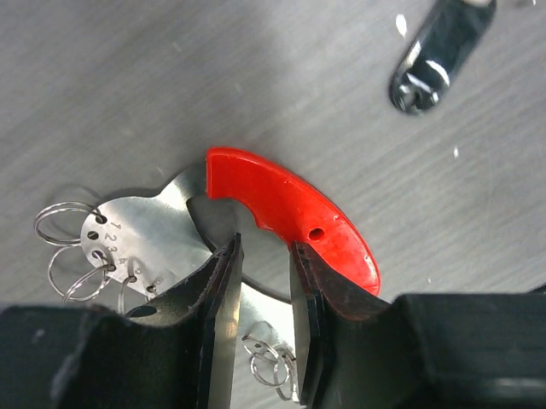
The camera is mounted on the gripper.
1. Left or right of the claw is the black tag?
right
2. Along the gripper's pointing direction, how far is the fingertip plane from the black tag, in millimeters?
38
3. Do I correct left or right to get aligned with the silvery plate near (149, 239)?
left
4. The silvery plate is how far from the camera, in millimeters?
140
